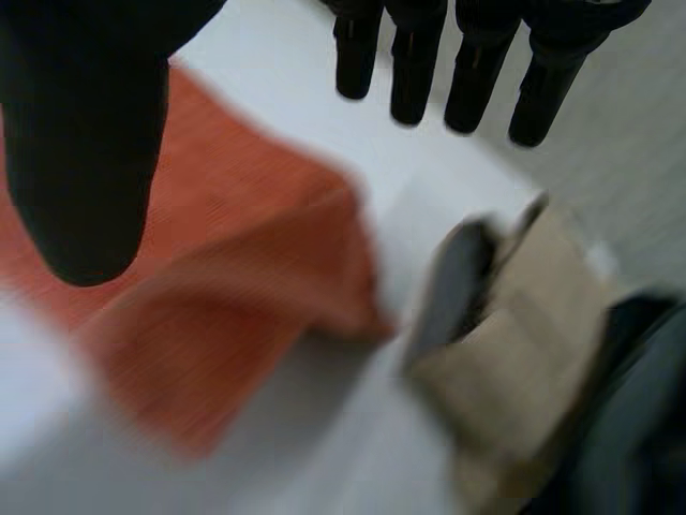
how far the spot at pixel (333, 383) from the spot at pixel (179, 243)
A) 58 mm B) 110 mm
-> B
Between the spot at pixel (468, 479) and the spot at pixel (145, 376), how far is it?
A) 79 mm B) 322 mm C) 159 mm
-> C
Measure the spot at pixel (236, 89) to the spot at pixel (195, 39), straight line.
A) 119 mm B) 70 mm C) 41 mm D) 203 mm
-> B
